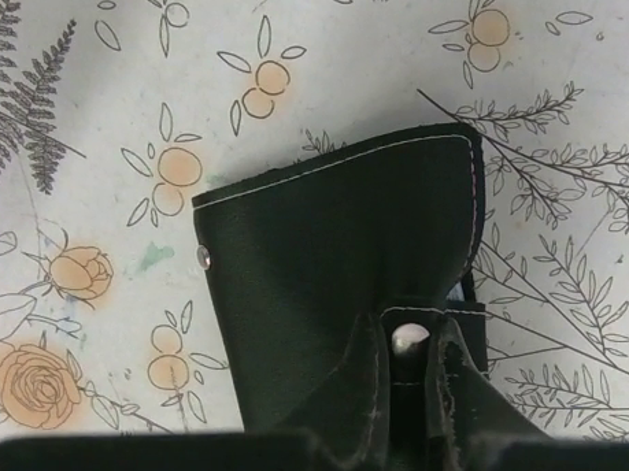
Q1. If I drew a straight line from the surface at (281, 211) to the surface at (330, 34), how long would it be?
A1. Roughly 5.0 centimeters in a straight line.

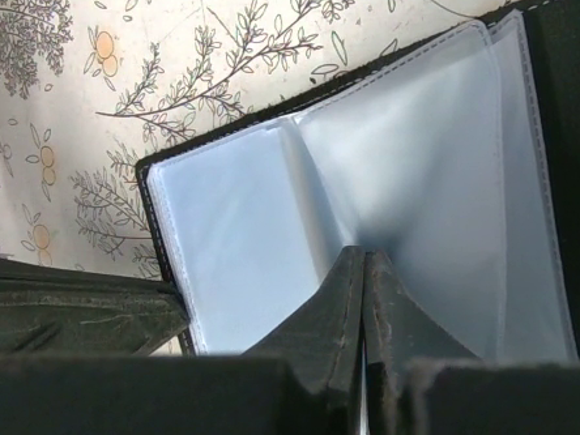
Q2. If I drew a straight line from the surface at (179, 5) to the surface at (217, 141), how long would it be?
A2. Roughly 5.0 centimeters in a straight line.

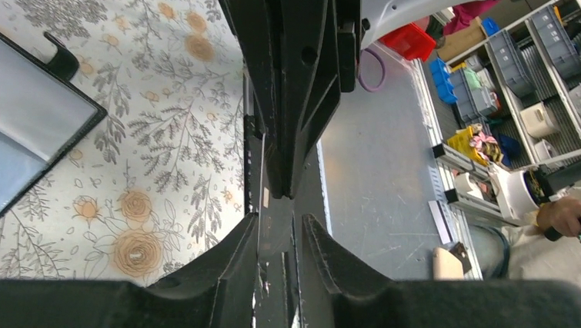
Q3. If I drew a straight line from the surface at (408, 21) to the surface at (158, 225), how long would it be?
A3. Roughly 34.7 centimeters in a straight line.

